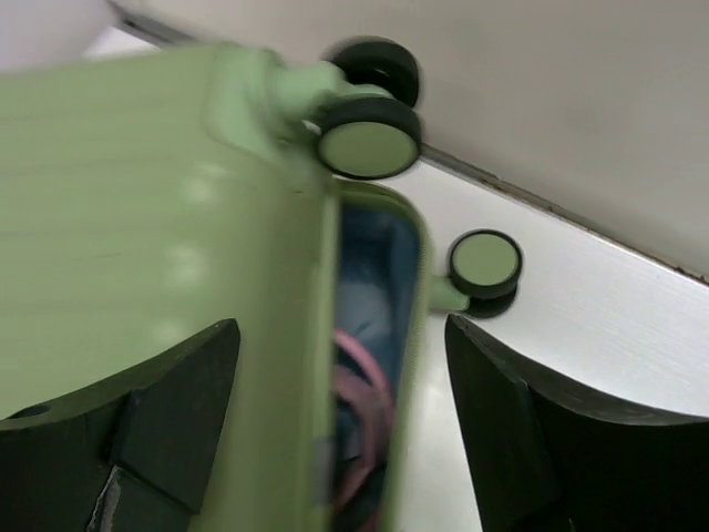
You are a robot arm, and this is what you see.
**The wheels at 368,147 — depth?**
It's roughly 7.9 inches from the lens.

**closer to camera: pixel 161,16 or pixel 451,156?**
Pixel 451,156 is the nearer one.

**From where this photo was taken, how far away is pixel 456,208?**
Pixel 456,208 sits about 15.4 inches away.

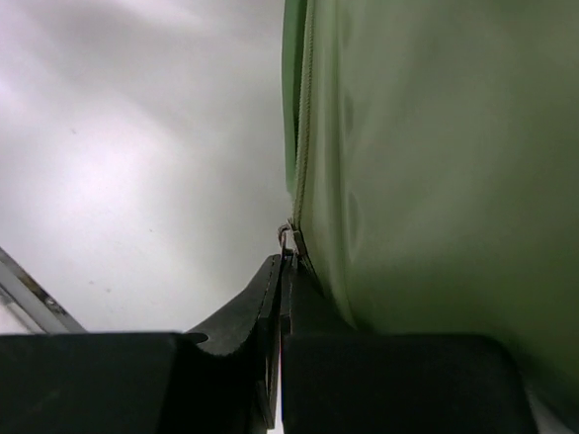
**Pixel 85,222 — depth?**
It's roughly 10.5 inches from the lens.

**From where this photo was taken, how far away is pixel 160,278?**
Pixel 160,278 sits about 10.1 inches away.

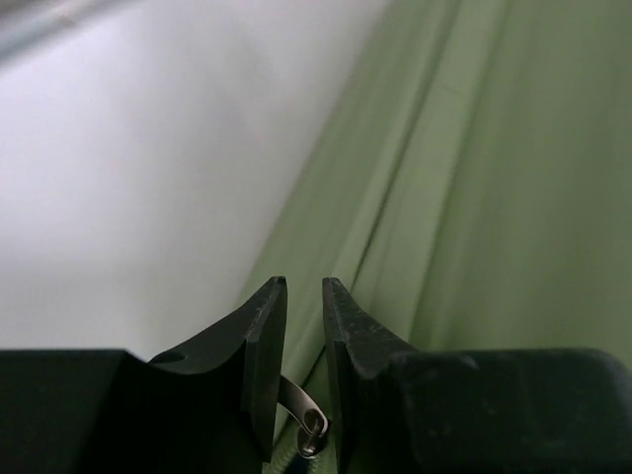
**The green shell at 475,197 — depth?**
It's roughly 8.5 inches from the lens.

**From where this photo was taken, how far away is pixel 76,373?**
Pixel 76,373 sits about 1.3 inches away.

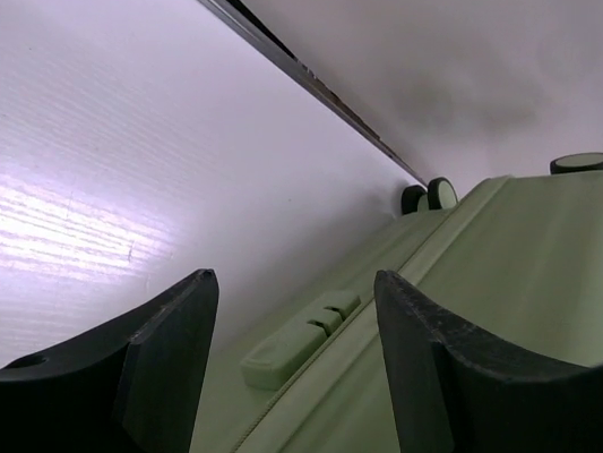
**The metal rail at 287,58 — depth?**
It's roughly 15.2 inches from the lens.

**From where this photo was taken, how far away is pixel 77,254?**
Pixel 77,254 sits about 9.3 inches away.

